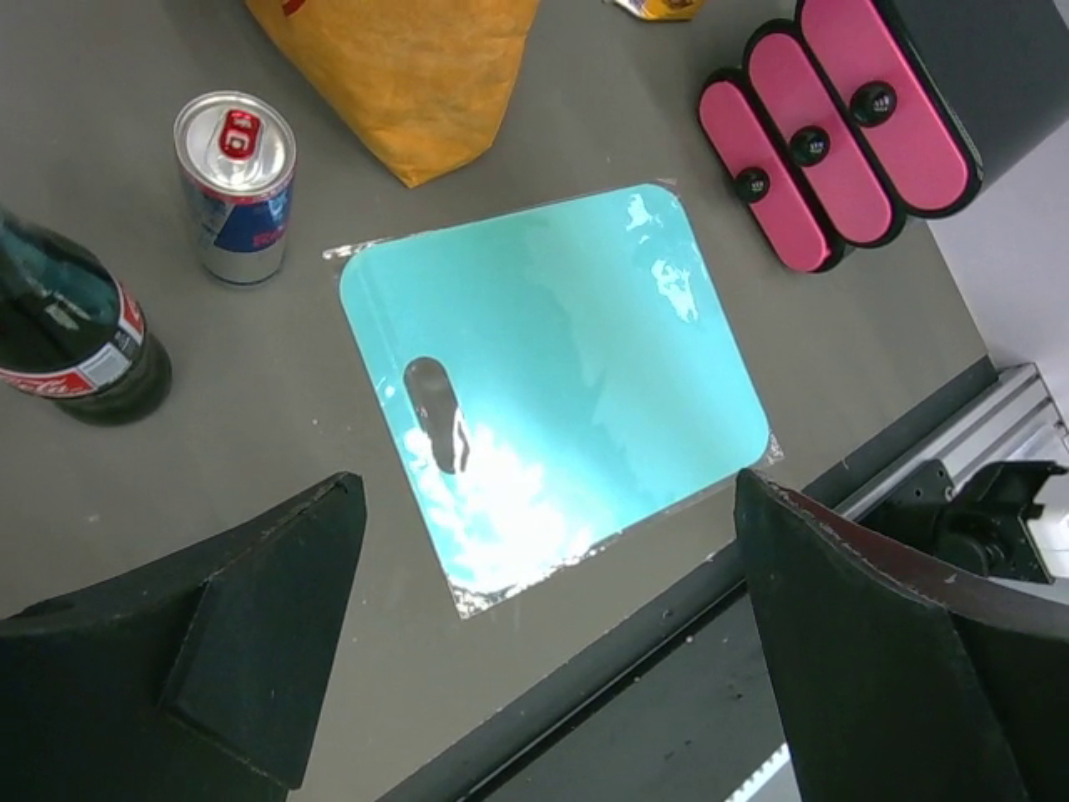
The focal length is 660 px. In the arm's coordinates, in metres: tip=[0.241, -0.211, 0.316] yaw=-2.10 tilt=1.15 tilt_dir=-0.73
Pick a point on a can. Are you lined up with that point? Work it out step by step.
Can: pixel (236, 146)
Where the gripper would land if lowered straight down: (366, 533)
Gap right in the picture ≈ -0.089 m
Gap up in the picture ≈ 0.168 m
Picture right, in the arm's axes = (cos(yaw), sin(yaw)) = (cos(-2.10), sin(-2.10)) = (-0.505, -0.863)
Picture up, in the arm's axes = (-sin(yaw), cos(yaw)) = (0.863, -0.505)
Move = gap right · picture right + gap up · picture up = -0.089 · (-0.505, -0.863) + 0.168 · (0.863, -0.505) = (0.190, -0.008) m
New position = tip + move = (0.241, -0.211) + (0.190, -0.008) = (0.431, -0.219) m
Distance to move = √(0.190² + (-0.008)²) = 0.190 m
Lined up (within 0.02 m)? 0.190 ≥ 0.02, so no
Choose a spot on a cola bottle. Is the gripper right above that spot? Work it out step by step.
Cola bottle: pixel (79, 350)
Where the gripper would land if lowered straight down: (366, 533)
Gap right in the picture ≈ -0.132 m
Gap up in the picture ≈ 0.061 m
Picture right, in the arm's axes = (cos(yaw), sin(yaw)) = (cos(-2.10), sin(-2.10)) = (-0.505, -0.863)
Picture up, in the arm's axes = (-sin(yaw), cos(yaw)) = (0.863, -0.505)
Move = gap right · picture right + gap up · picture up = -0.132 · (-0.505, -0.863) + 0.061 · (0.863, -0.505) = (0.119, 0.083) m
New position = tip + move = (0.241, -0.211) + (0.119, 0.083) = (0.360, -0.128) m
Distance to move = √(0.119² + 0.083²) = 0.145 m
Lined up (within 0.02 m)? 0.145 ≥ 0.02, so no
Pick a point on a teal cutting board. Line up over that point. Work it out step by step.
Teal cutting board: pixel (552, 351)
Where the gripper would land if lowered straight down: (366, 533)
Gap right in the picture ≈ 0.127 m
Gap up in the picture ≈ 0.137 m
Picture right, in the arm's axes = (cos(yaw), sin(yaw)) = (cos(-2.10), sin(-2.10)) = (-0.505, -0.863)
Picture up, in the arm's axes = (-sin(yaw), cos(yaw)) = (0.863, -0.505)
Move = gap right · picture right + gap up · picture up = 0.127 · (-0.505, -0.863) + 0.137 · (0.863, -0.505) = (0.054, -0.179) m
New position = tip + move = (0.241, -0.211) + (0.054, -0.179) = (0.295, -0.390) m
Distance to move = √(0.054² + (-0.179)²) = 0.187 m
Lined up before the move (within 0.02 m)? 0.187 ≥ 0.02, so no
